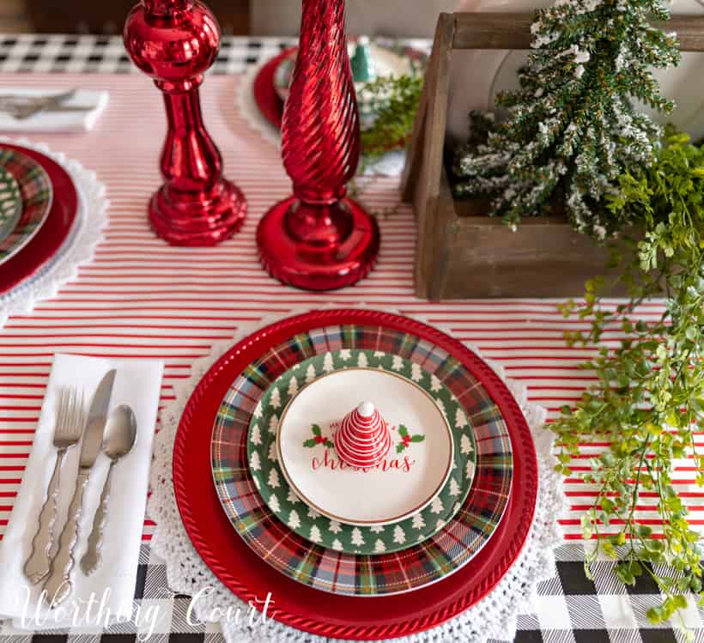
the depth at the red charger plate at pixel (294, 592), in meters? approximately 0.832 m
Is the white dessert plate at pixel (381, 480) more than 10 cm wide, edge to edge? yes
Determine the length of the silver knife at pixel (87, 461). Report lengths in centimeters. approximately 21.5 cm
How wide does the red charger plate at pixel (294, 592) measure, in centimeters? approximately 31.5 cm
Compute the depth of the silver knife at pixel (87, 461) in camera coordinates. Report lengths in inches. approximately 35.2 in
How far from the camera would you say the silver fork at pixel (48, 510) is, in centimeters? approximately 86.1 cm
